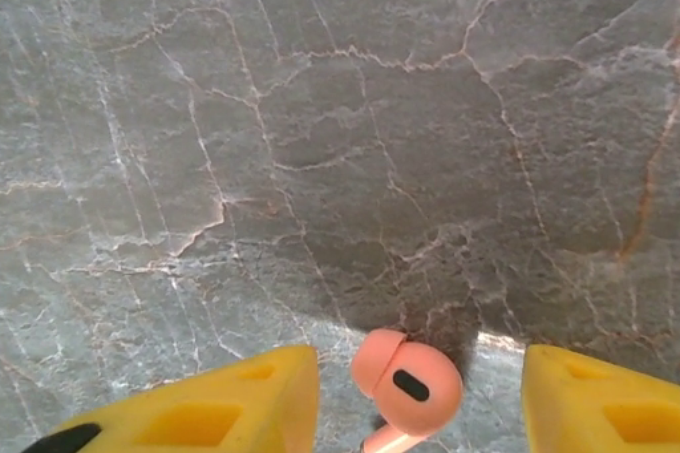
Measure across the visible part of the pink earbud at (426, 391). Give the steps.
Real size ≈ 1.6 cm
Edges: (373, 398), (461, 387)
Size in the image = sqrt((461 - 373)^2 + (398 - 387)^2) = 89 px
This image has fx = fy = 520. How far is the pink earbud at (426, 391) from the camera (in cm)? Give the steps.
Distance from the camera = focal length * real size / size in the image = 520 * 1.6 / 89 = 9.3 cm
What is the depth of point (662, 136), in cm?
8.0
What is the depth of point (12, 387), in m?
0.138
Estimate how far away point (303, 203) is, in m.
0.100
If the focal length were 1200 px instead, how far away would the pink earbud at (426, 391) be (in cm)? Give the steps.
Distance from the camera = focal length * real size / size in the image = 1200 * 1.6 / 89 = 21.6 cm
